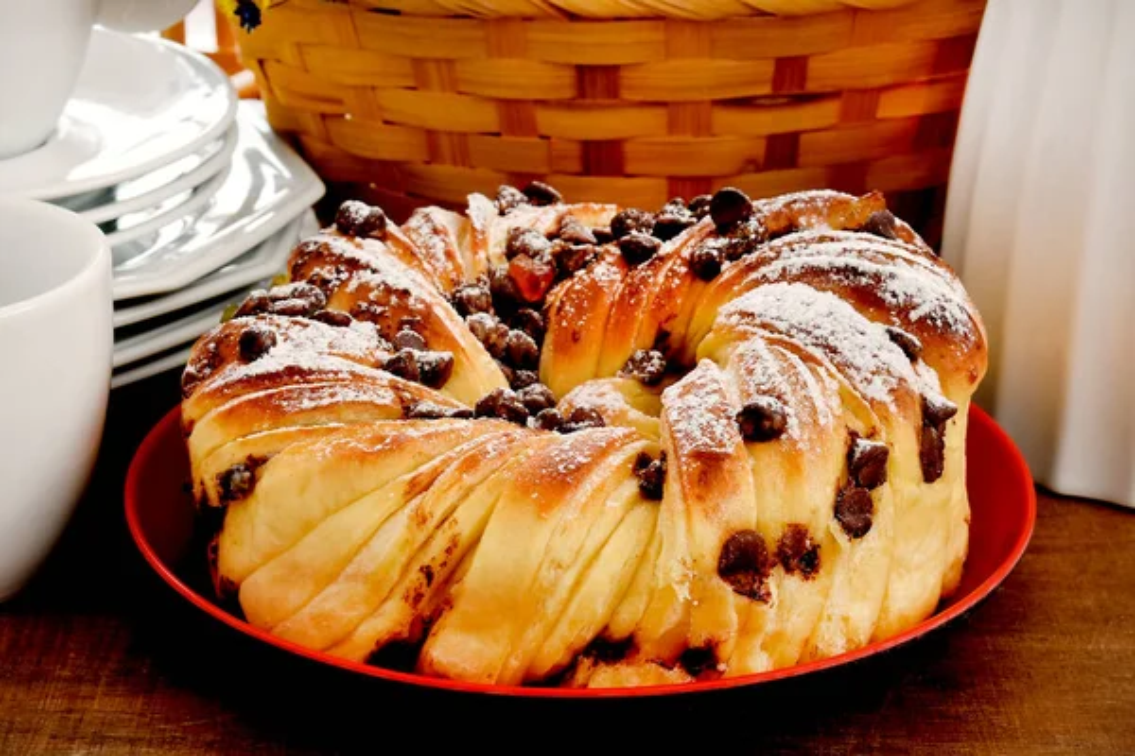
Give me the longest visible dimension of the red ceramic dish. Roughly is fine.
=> 270 millimeters
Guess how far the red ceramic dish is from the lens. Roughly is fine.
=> 613 millimeters
